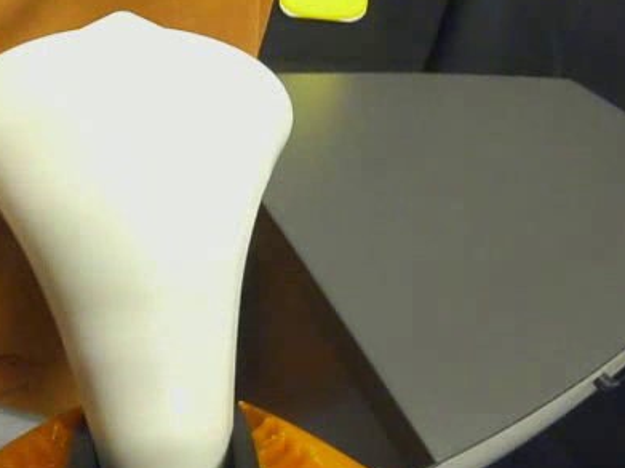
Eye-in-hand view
The actual distance between the spot at pixel x=461, y=5 and the spot at pixel x=381, y=339 is close to 94 cm.
The additional distance from the camera to the spot at pixel x=461, y=5, beyond the spot at pixel x=590, y=293, is 67 cm.
Of the spot at pixel x=83, y=275 and the spot at pixel x=381, y=339, the camera is closer to the spot at pixel x=83, y=275.
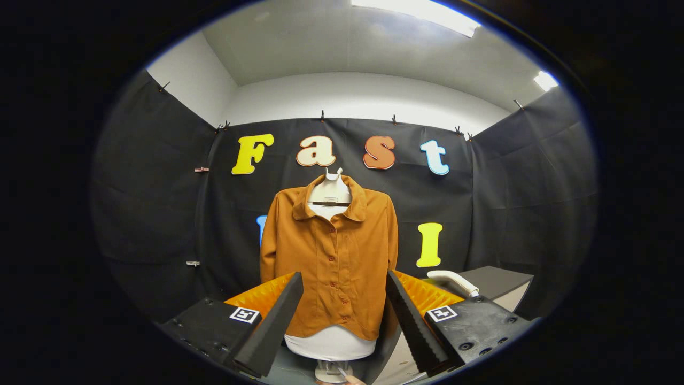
The actual distance between the spot at pixel x=327, y=167 and the spot at pixel x=263, y=312 is close to 97 cm.
The additional distance from the camera to the spot at pixel x=426, y=79, beyond the spot at pixel x=301, y=154, is 75 cm.
Of the spot at pixel x=263, y=312 and the spot at pixel x=362, y=115, the camera is closer to the spot at pixel x=263, y=312.
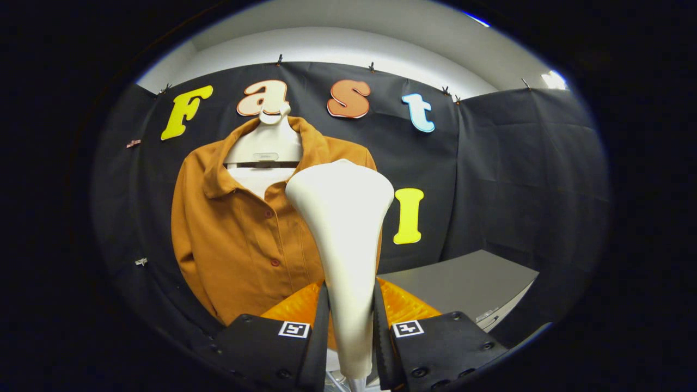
The actual distance between the spot at pixel x=396, y=118 and the spot at pixel x=469, y=280 is close to 84 cm.
Of the spot at pixel x=368, y=233 and the spot at pixel x=325, y=102, the camera is closer to the spot at pixel x=368, y=233.
